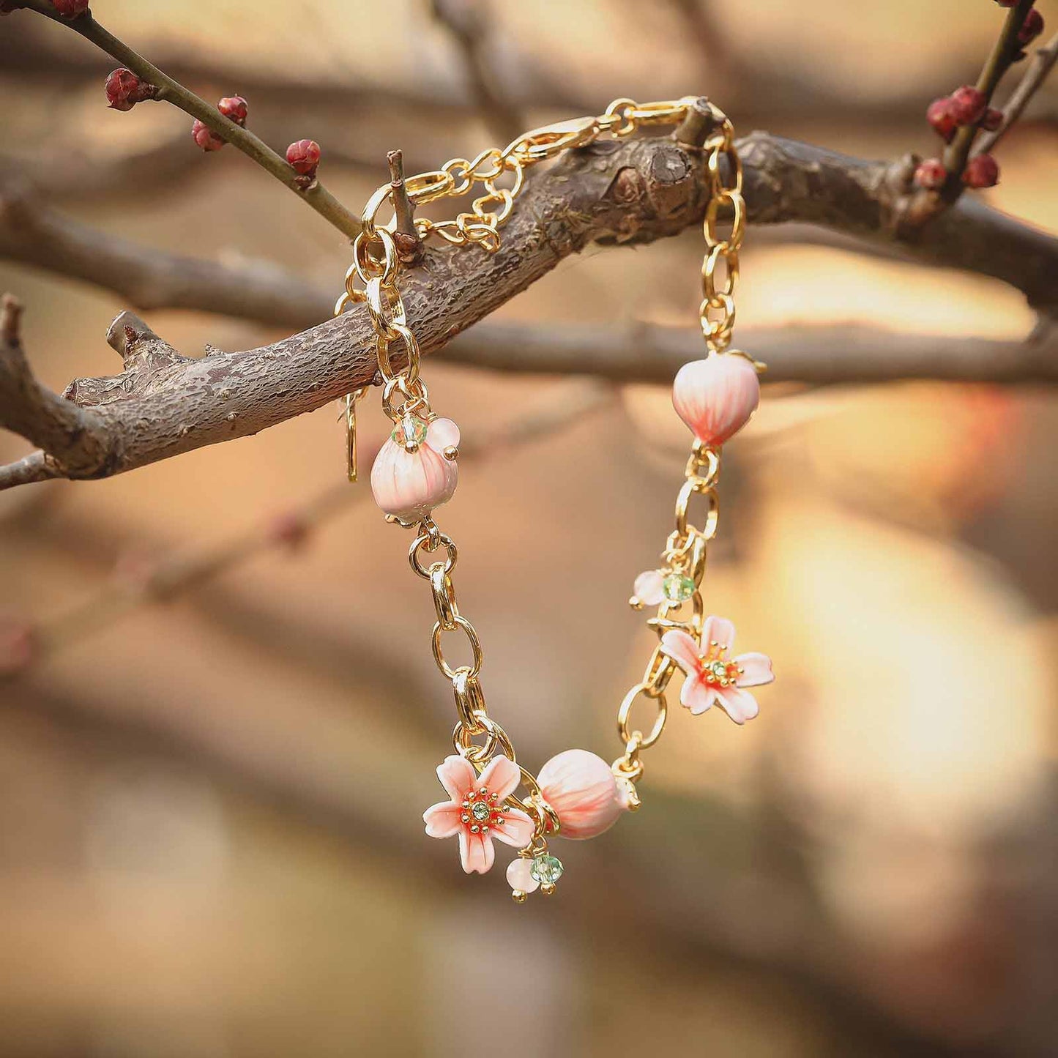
The bracelet near column 436, row 478 is at a depth of 6.7 in.
The camera's distance to the pink flower charm near column 716, row 670 comes out to 7.2 in.
From the camera, the spot at column 311, row 304 is more distant than the thin twig near column 403, row 213 by 2.7 in.
Between the pink peach charm near column 416, row 468 and the spot at column 917, row 241, the lens is nearest to the pink peach charm near column 416, row 468.
